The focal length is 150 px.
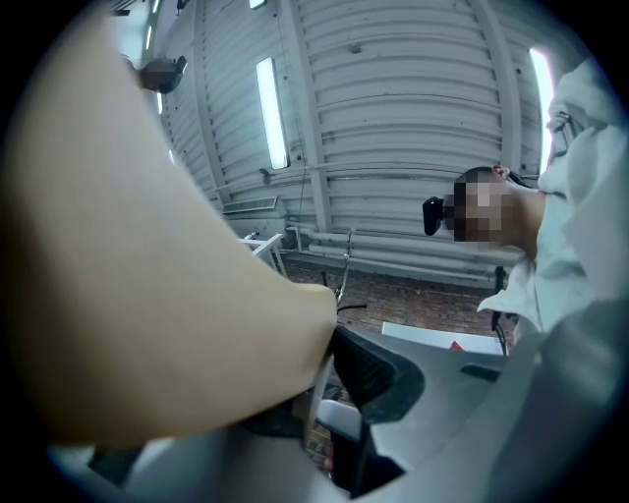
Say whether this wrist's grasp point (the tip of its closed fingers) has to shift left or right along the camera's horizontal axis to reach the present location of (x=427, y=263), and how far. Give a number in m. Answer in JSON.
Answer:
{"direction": "right", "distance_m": 1.046}

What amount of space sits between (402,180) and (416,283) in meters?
1.06

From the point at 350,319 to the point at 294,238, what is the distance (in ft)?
4.52

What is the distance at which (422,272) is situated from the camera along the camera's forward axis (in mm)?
1364

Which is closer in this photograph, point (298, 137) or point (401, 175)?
point (401, 175)

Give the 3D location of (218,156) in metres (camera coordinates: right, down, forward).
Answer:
(-1.710, -1.721, 2.065)

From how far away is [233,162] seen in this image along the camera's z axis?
6.607 feet

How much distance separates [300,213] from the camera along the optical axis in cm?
204.5

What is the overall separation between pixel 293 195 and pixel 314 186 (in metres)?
0.50

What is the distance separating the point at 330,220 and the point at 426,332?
1612mm

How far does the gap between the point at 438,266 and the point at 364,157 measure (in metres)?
1.32

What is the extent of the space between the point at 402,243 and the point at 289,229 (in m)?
1.28

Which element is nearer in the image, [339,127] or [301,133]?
[339,127]

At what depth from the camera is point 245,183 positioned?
2.16 m

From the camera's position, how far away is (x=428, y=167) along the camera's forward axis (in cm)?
109.6

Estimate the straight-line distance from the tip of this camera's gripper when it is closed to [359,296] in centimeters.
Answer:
136.2

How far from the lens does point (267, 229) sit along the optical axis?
1991 millimetres

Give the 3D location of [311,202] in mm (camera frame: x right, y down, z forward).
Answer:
(-63, -674, 1884)

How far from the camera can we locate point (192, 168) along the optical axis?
97.98 inches

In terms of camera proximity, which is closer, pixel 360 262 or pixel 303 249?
pixel 360 262

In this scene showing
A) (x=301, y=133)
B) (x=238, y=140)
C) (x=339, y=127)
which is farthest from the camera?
(x=238, y=140)

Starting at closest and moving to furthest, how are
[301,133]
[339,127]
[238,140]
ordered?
1. [339,127]
2. [301,133]
3. [238,140]

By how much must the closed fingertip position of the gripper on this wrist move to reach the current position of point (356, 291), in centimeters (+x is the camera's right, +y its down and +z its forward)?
(39.2, 31.6, 131.3)

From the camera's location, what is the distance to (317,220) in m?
1.75

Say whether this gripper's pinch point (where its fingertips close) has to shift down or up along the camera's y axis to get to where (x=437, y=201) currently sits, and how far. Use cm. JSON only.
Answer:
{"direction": "up", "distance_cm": 18.4}

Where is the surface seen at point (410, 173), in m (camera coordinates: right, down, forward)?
(0.923, -0.793, 1.207)

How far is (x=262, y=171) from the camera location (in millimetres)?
1440
